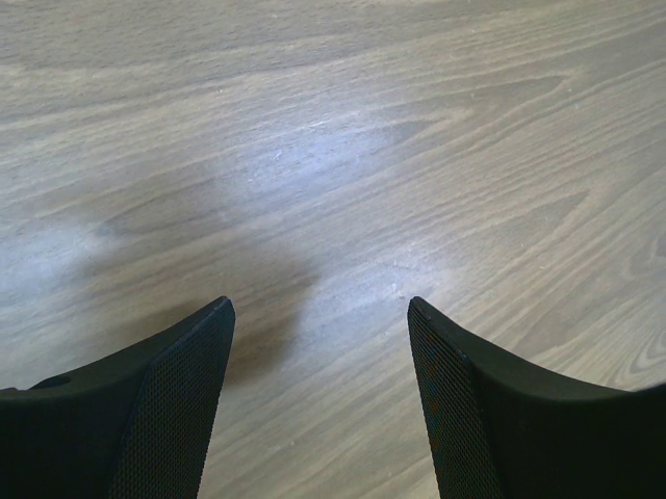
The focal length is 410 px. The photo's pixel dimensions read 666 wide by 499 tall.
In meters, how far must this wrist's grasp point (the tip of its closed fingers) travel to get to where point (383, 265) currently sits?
0.059

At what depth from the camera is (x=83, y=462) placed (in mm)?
63

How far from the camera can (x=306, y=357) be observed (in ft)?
0.603

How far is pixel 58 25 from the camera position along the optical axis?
0.139 meters

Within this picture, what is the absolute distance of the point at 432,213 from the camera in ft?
0.682

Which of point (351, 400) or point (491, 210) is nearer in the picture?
point (351, 400)

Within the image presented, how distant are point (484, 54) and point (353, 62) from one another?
8.1 centimetres

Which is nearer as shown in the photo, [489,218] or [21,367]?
[21,367]

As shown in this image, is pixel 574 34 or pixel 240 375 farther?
pixel 574 34

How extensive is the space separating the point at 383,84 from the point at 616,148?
7.10 inches

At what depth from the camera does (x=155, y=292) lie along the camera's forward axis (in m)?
0.157

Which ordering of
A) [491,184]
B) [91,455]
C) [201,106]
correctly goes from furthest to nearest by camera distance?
1. [491,184]
2. [201,106]
3. [91,455]

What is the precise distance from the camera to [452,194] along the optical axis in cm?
21.3

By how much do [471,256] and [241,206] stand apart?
12.6cm

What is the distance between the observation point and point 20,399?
0.052 metres

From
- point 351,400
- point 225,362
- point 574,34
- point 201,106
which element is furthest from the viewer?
point 574,34

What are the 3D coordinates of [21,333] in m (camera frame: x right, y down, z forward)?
(-0.109, 0.027, 0.140)

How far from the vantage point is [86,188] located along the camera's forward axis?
0.145m

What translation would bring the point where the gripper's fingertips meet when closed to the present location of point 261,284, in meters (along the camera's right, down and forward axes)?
(-0.025, -0.006, 0.025)

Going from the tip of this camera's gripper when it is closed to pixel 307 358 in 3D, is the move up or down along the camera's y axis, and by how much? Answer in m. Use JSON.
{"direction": "down", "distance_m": 0.028}

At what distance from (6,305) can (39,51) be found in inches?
3.43

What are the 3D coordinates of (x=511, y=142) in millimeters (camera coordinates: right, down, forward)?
(99, -63, 228)

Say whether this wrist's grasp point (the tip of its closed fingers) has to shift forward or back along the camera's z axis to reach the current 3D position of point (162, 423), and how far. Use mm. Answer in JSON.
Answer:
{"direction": "back", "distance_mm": 59}

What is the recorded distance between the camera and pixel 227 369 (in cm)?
17.0

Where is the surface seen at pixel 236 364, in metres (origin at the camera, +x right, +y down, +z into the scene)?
(-0.042, 0.046, 0.171)

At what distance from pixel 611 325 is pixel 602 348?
1.7cm

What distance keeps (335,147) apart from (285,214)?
1.53 inches
